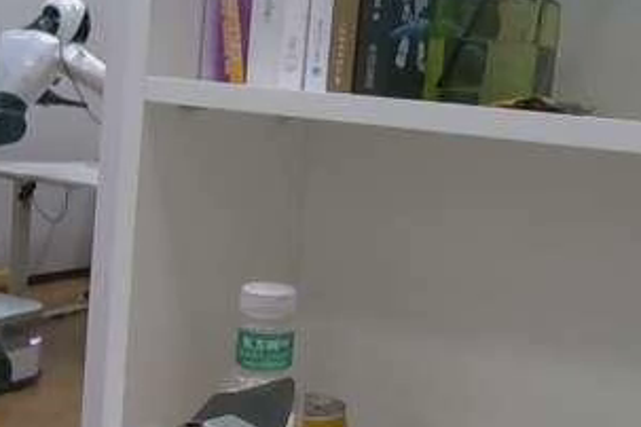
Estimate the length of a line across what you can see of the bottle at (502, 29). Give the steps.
Actual size ≈ 9.7 cm
Endpoints: (430, 24), (559, 34)
Apparent size = √((559 - 430)² + (34 - 24)²) = 129 px
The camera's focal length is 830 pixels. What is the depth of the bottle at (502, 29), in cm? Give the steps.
Depth = focal length × actual size / apparent size = 830 × 9.7 / 129 = 62.4 cm
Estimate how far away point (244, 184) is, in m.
0.72
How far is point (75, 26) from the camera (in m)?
3.11
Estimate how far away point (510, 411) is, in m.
0.76
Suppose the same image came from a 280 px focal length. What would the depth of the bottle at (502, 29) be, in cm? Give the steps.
Depth = focal length × actual size / apparent size = 280 × 9.7 / 129 = 21.1 cm
